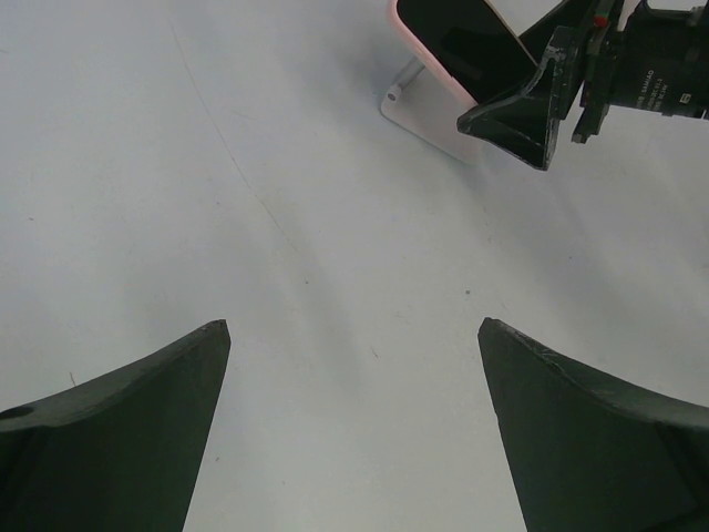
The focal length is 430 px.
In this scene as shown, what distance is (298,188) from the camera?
15.76 inches

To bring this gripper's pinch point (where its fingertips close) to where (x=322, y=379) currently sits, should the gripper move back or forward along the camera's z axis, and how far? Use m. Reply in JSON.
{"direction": "forward", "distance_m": 0.218}

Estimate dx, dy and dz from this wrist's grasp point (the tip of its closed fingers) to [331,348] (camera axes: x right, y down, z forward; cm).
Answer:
(-2.1, 5.0, 22.5)

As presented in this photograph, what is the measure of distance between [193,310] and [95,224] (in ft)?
0.37

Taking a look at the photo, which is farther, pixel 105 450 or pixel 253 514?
pixel 253 514

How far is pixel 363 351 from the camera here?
1.240ft

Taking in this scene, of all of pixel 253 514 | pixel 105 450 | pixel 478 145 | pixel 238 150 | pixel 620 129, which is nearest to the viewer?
pixel 105 450

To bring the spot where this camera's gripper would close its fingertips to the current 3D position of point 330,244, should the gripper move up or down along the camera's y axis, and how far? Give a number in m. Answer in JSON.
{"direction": "up", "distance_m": 0.041}

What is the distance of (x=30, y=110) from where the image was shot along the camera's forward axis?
37.6 centimetres

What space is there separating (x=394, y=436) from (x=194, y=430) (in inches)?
10.95

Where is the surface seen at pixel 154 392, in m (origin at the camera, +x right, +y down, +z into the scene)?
(-0.045, 0.027, 0.096)

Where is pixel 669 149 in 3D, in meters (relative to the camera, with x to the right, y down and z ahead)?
(0.346, -0.134, 0.476)

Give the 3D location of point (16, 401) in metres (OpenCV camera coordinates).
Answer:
(-0.261, 0.101, 0.327)

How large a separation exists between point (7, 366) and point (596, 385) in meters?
0.41

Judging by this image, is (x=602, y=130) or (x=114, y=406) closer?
(x=114, y=406)

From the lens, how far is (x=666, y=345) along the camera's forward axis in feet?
1.40

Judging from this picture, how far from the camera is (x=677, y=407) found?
0.07 m

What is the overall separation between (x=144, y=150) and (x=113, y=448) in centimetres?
36.6

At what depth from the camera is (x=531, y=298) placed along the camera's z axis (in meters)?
0.41

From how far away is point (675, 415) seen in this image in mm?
65

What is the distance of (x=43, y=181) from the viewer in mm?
365

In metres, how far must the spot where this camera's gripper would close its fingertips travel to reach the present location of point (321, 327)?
0.23

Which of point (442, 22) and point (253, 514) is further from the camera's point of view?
point (253, 514)

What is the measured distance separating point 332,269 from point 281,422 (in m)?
0.14

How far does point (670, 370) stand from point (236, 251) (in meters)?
0.43

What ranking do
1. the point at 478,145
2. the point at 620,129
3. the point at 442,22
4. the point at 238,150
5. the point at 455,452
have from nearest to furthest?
the point at 442,22, the point at 455,452, the point at 238,150, the point at 478,145, the point at 620,129

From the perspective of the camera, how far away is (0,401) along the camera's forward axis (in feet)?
1.07
